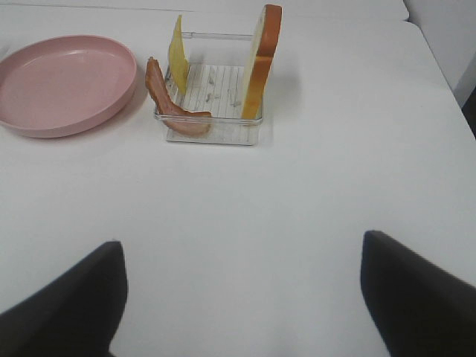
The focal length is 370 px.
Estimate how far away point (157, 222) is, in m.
0.407
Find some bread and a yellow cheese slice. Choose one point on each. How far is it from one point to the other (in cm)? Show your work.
Bread: at (266, 31), depth ≈ 42.2 cm
Yellow cheese slice: at (177, 61), depth ≈ 52.4 cm
Gap across the image ≈ 11.8 cm
Depth gap = 52.4 - 42.2 = 10.2 cm
Distance = sqrt(gap across the image^2 + depth gap^2) = sqrt(11.8^2 + 10.2^2) = 15.6 cm
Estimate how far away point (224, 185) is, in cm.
44.0
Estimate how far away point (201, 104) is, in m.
0.532
